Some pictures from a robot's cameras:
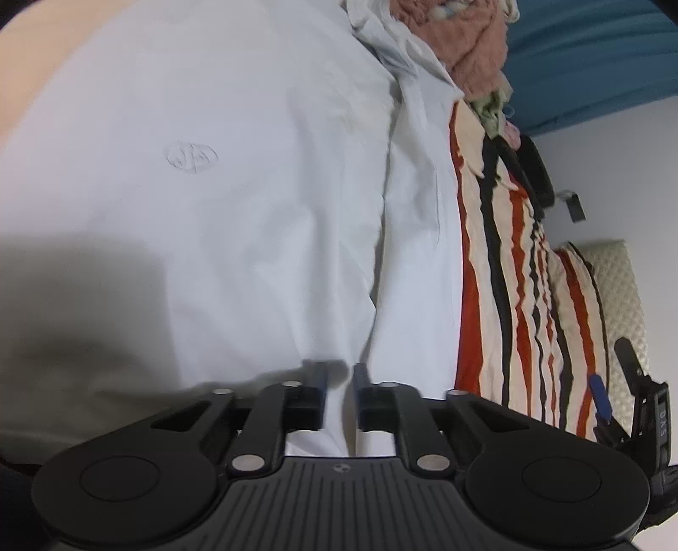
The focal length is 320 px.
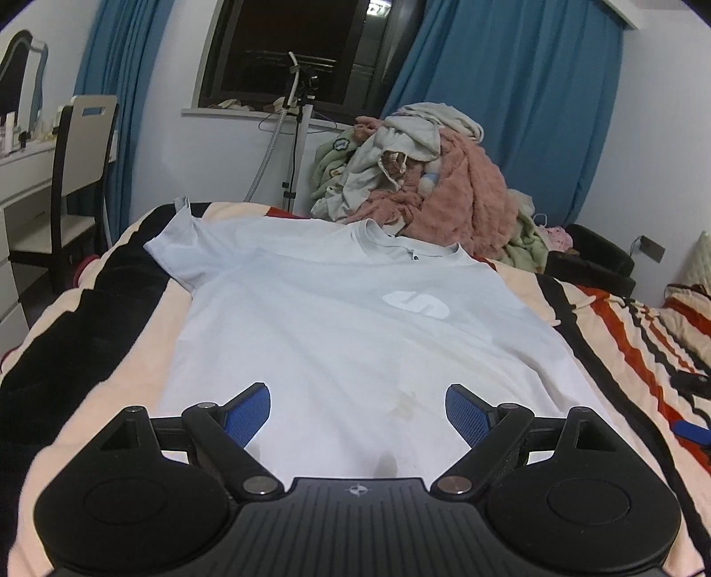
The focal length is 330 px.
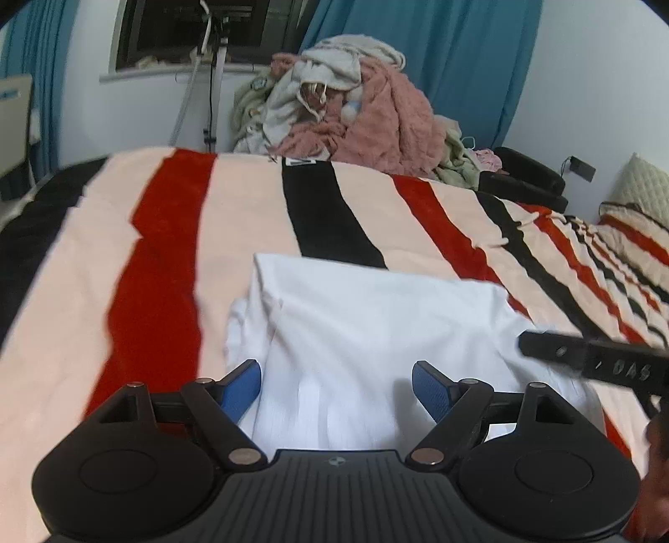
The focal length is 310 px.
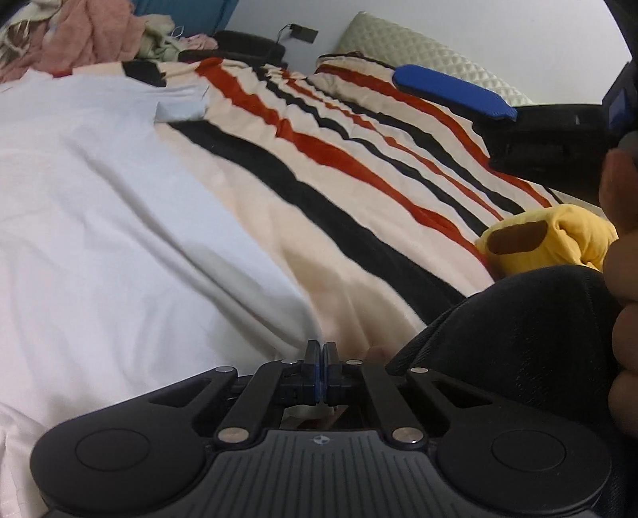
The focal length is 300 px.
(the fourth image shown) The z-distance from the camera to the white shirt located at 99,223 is 0.162m.
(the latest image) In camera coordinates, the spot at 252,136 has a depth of 0.382m.
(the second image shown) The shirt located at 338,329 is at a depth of 0.380m.
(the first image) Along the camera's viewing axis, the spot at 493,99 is 1.122m out.
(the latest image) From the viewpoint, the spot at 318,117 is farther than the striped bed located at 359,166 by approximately 0.144m.
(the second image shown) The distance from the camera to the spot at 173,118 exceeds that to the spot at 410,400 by 1.000m.
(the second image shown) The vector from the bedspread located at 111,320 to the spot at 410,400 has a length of 0.314m.
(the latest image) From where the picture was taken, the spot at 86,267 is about 0.138m away.
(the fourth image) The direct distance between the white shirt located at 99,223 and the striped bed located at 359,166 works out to 0.396m.
